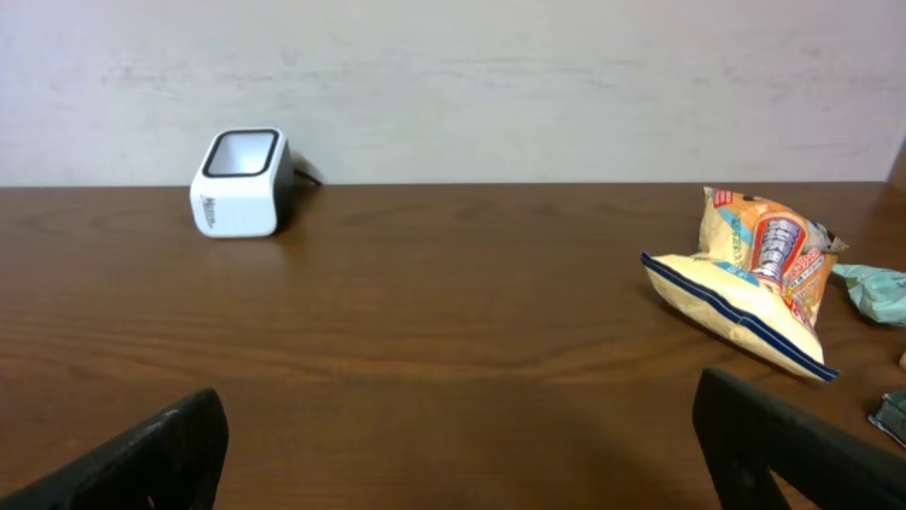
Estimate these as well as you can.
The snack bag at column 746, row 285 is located 31 centimetres from the end effector's fingertips.
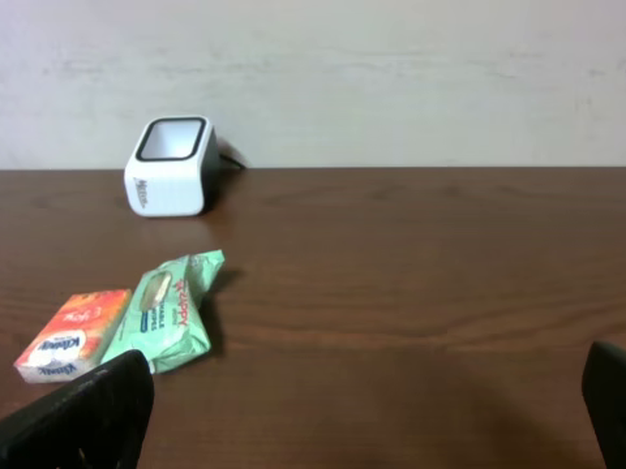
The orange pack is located 27 centimetres from the end effector's fingertips.
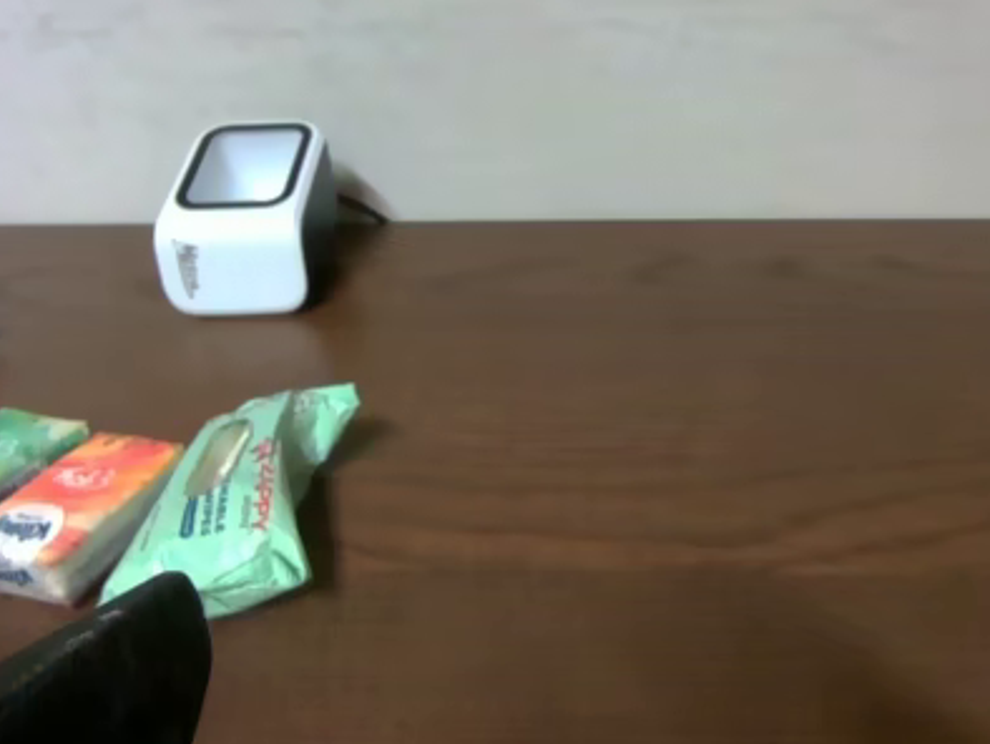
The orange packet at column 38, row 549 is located 29 centimetres from the end effector's fingertips.
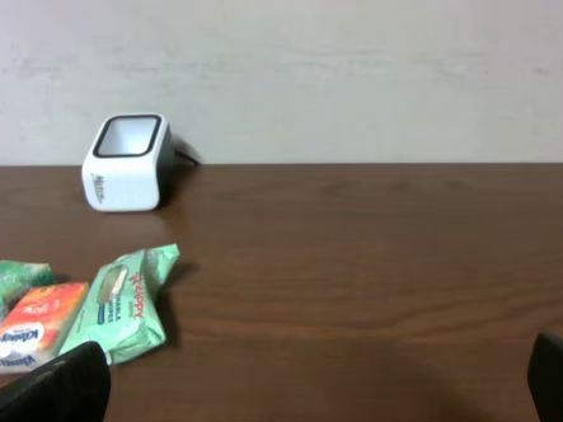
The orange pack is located 27 centimetres from the end effector's fingertips.
